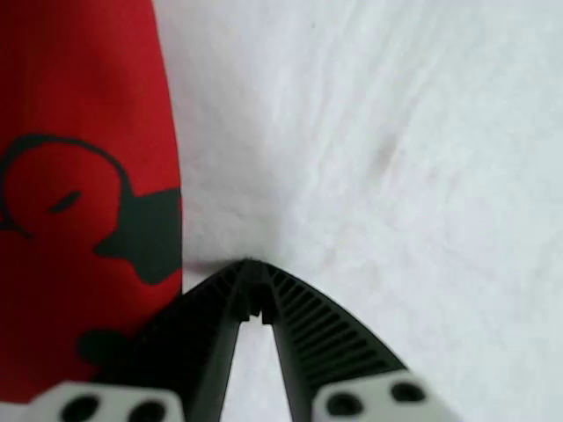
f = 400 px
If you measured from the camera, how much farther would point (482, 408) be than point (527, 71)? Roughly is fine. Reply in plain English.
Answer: About 7 cm.
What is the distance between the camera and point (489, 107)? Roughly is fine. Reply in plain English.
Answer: Roughly 13 cm.
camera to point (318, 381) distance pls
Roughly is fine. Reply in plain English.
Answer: 8 cm.
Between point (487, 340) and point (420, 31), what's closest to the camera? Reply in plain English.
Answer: Closer: point (420, 31)
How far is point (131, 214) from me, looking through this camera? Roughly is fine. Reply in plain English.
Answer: Close to 10 cm.
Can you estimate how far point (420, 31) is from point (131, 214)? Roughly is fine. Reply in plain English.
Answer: Roughly 10 cm in a straight line.
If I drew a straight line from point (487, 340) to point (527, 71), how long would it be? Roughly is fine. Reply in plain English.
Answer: Straight line: 12 cm.
